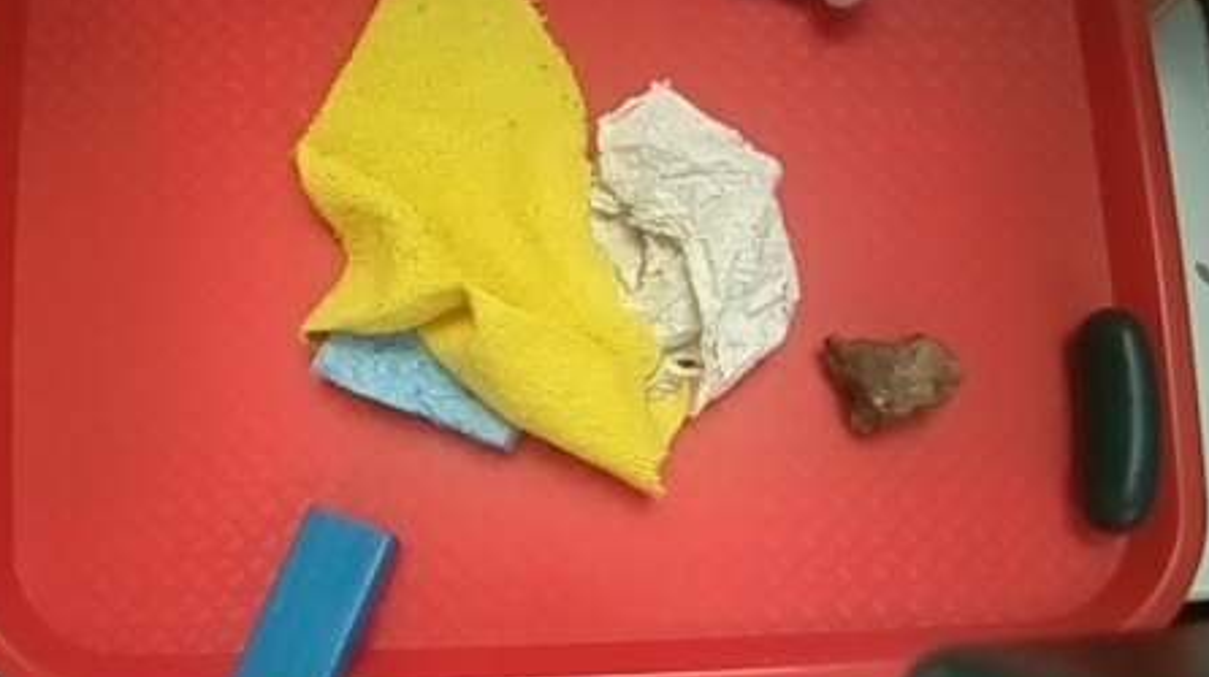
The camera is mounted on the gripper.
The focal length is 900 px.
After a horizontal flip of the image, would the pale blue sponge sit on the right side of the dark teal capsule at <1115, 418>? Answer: Yes
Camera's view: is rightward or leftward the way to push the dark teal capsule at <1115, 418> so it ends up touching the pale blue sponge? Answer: Leftward
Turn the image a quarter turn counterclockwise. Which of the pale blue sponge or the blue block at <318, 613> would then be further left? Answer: The pale blue sponge
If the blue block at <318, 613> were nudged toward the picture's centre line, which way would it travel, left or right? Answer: Right
